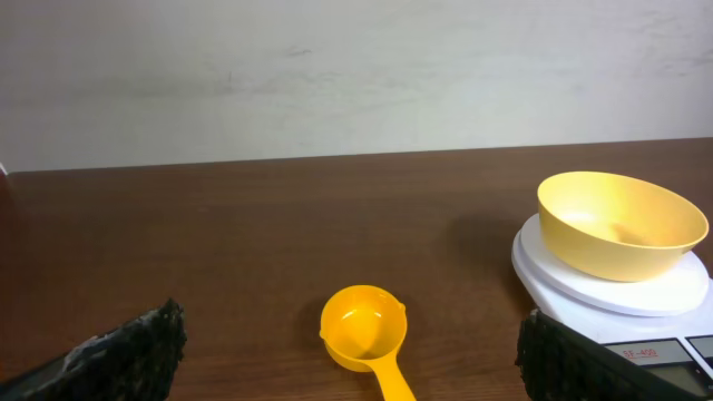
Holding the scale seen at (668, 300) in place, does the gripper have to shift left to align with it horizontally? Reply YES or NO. NO
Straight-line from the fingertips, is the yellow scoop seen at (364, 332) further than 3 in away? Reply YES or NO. YES
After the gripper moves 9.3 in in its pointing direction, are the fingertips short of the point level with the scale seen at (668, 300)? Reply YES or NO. NO
